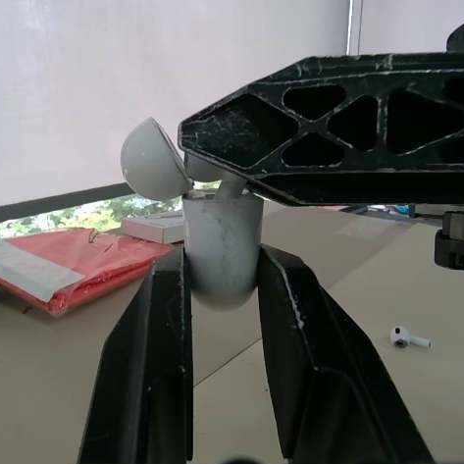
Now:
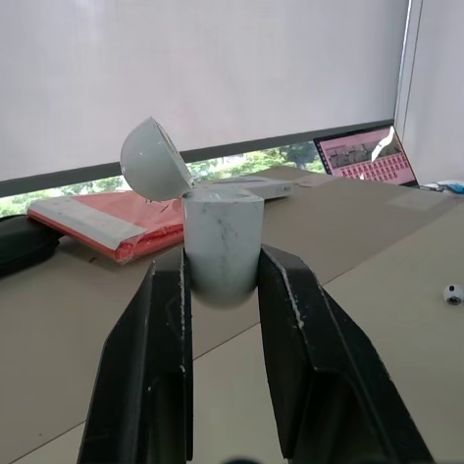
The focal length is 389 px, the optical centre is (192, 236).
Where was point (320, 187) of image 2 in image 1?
[270, 217]
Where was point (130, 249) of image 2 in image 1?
[65, 301]
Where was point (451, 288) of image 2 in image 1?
[397, 331]
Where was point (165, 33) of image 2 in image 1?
[110, 63]
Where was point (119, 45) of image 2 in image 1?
[61, 75]
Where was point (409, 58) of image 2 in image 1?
hidden
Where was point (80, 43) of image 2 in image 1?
[19, 73]
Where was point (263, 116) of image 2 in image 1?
hidden
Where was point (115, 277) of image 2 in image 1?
[49, 330]
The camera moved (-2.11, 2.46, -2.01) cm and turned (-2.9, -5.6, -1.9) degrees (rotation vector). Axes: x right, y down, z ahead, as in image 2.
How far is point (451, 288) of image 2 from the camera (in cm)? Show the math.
Same point in image 1: (397, 331)
Lens distortion: small
With the camera's turn undone = (397, 331) rotated by (2.9, 5.6, 1.9) degrees = (442, 323)
Disparity in y = 323 - 288 = 35 px
Pixels from centre = 323 - 236 = 87 px
Depth = (focal length * move down - pixels from centre * move ahead) / disparity = (389 * 2.46 - 87 * (-2.01)) / 35 = (956.94 - (-174.87)) / 35 = 1131.81 / 35 = 32.3 cm
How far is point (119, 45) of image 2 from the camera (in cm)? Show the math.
Same point in image 1: (61, 75)
Lens distortion: small
With the camera's turn undone = (61, 75) rotated by (2.9, 5.6, 1.9) degrees = (105, 53)
Disparity in x = 105 - 119 = -14 px
Pixels from centre = 105 - 192 = -87 px
Depth = (focal length * move right - pixels from centre * move ahead) / disparity = (389 * (-2.11) - (-87) * (-2.01)) / (-14) = (-820.79 - 174.87) / (-14) = -995.66 / (-14) = 71.1 cm
